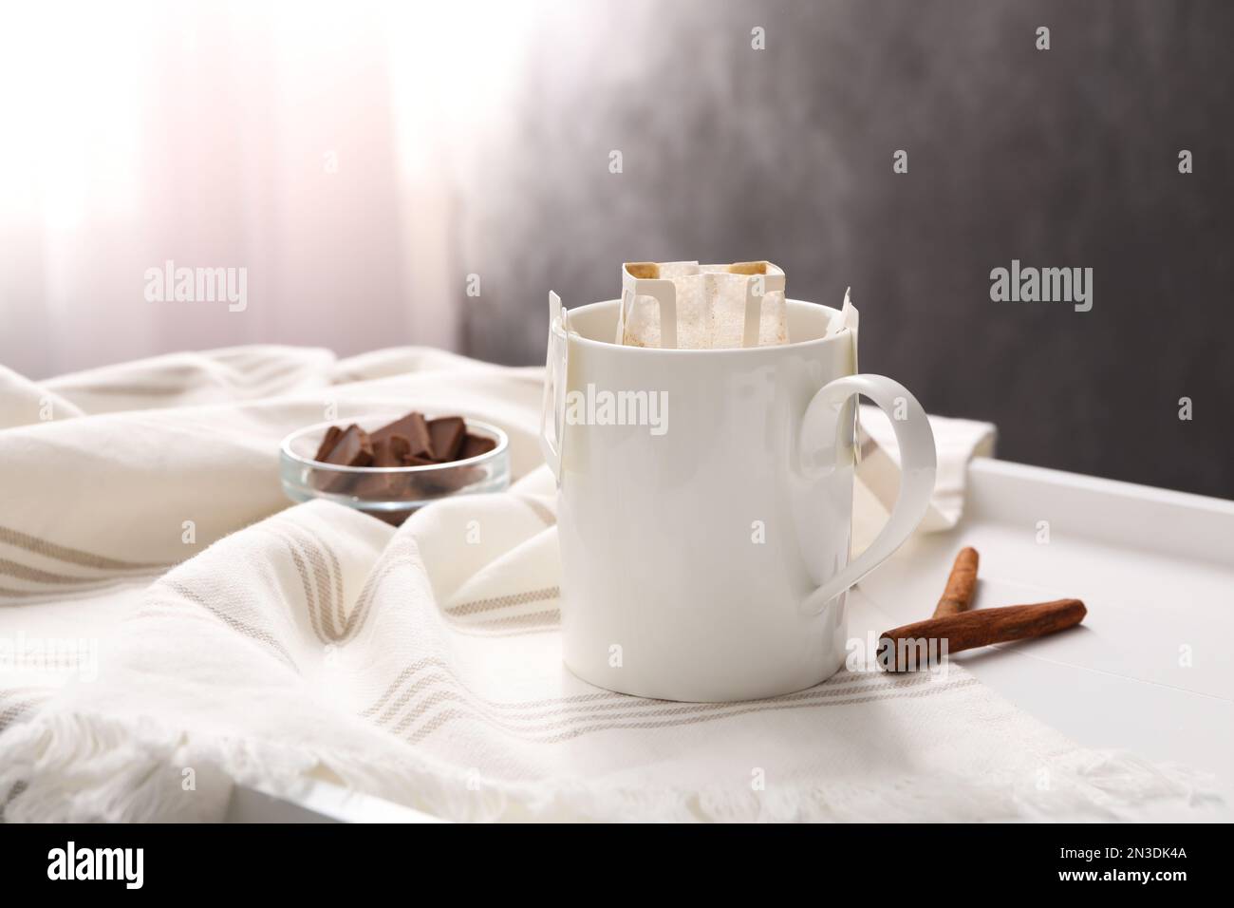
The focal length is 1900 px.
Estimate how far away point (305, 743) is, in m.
0.489
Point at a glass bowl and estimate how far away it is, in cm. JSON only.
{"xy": [387, 482], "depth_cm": 67.6}
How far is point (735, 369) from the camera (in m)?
0.523
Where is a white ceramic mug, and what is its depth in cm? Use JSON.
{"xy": [716, 503], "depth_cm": 53.0}
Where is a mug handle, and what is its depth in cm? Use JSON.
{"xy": [908, 468], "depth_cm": 52.2}
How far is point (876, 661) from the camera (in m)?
0.574
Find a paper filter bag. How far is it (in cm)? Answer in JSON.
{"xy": [702, 305], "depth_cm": 55.1}
